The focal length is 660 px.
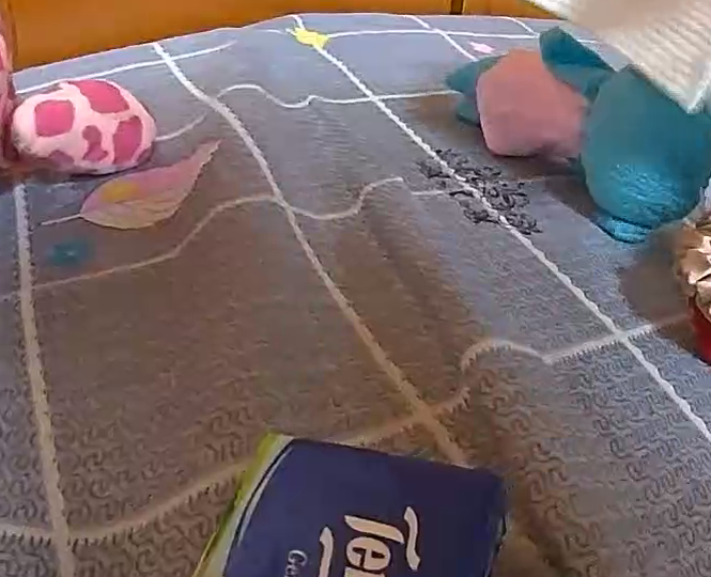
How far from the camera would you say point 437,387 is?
0.190 m

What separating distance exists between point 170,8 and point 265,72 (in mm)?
142

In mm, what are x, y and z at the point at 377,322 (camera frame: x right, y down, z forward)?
(7, 11, 211)

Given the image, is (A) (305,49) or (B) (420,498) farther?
(A) (305,49)

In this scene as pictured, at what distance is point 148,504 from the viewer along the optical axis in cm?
14.7

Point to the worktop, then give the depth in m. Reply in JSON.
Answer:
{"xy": [321, 285], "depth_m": 0.222}

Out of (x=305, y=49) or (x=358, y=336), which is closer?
(x=358, y=336)

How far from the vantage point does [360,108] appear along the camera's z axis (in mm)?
350

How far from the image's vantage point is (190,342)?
0.194 m

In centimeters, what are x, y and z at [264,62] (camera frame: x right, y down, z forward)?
(-5.4, -14.5, 39.6)

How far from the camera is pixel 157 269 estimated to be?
8.78 inches

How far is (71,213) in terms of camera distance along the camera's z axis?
253 mm

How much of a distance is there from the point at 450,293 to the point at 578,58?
0.157 metres

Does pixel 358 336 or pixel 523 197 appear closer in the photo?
pixel 358 336

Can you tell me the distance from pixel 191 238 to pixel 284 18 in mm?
287

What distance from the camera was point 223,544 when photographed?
0.113m

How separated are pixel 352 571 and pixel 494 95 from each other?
0.862 feet

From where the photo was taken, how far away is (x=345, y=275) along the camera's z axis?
9.00 inches
